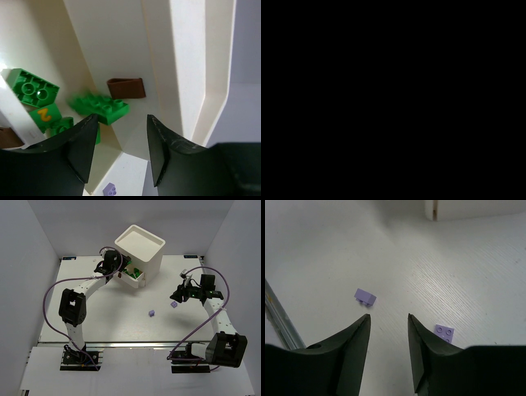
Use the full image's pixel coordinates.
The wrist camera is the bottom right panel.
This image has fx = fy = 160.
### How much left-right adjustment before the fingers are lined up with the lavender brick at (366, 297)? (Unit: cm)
Estimate: 5.2 cm left.

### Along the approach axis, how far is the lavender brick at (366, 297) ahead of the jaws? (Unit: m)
The lavender brick at (366, 297): 0.116 m.

